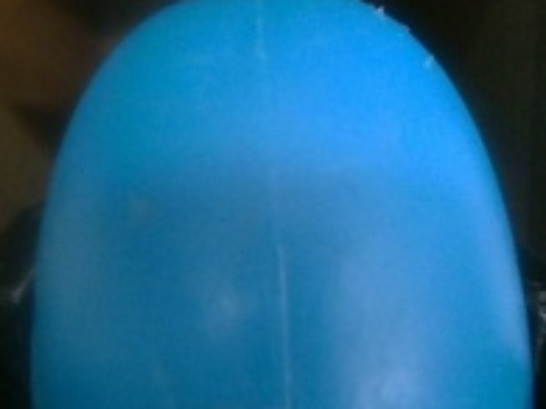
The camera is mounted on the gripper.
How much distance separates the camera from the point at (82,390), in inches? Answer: 2.6 inches
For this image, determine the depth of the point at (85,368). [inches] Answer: 2.6 inches
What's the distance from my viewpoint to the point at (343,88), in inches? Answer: 3.1 inches
